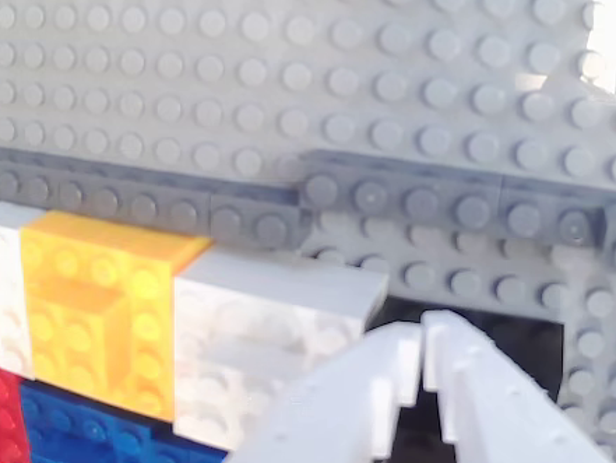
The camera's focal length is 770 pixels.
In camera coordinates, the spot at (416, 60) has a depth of 12 cm.
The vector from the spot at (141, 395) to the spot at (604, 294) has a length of 8 cm.
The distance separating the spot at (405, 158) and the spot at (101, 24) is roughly 6 cm.
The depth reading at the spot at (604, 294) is 12 cm.
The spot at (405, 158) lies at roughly 13 cm from the camera.
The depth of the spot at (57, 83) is 14 cm.
